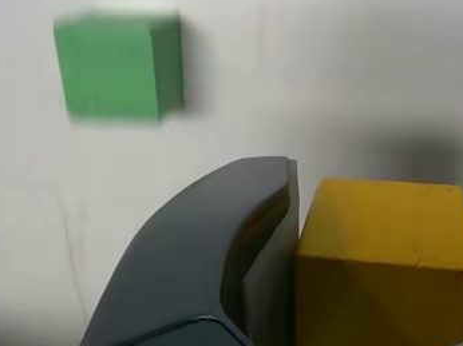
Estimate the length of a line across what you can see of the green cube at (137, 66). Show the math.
Physical size ≈ 5.4 cm
Edge pixels: (59, 66), (182, 66)
Size in pixels = 182 - 59 = 123 px
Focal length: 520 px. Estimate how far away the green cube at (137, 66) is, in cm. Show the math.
Distance from the camera = focal length × physical size / size in pixels = 520 × 5.4 / 123 = 22.8 cm
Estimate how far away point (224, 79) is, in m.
0.247
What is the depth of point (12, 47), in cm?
24.9
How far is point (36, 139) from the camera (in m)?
0.272
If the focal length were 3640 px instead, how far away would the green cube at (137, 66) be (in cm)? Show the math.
Distance from the camera = focal length × physical size / size in pixels = 3640 × 5.4 / 123 = 159.8 cm
